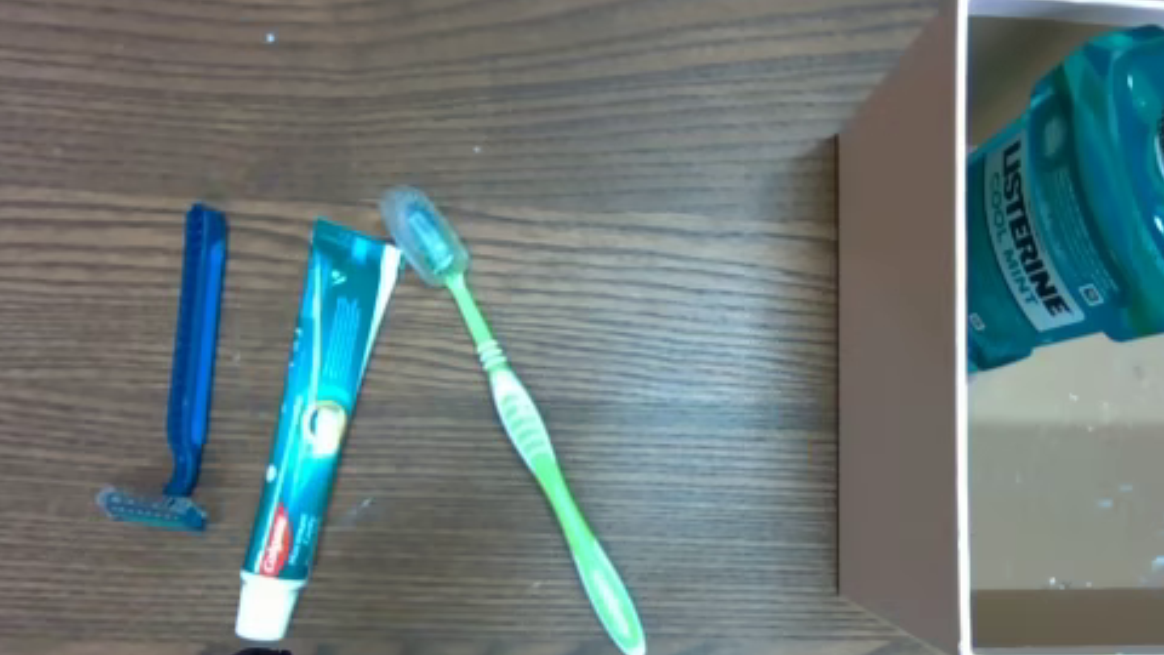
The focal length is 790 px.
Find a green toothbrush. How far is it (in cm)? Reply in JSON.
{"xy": [420, 231], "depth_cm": 27.1}
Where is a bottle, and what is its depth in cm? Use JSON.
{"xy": [1128, 180], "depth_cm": 18.7}
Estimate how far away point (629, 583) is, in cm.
29.6
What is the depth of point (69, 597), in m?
0.27
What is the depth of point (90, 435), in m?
0.28
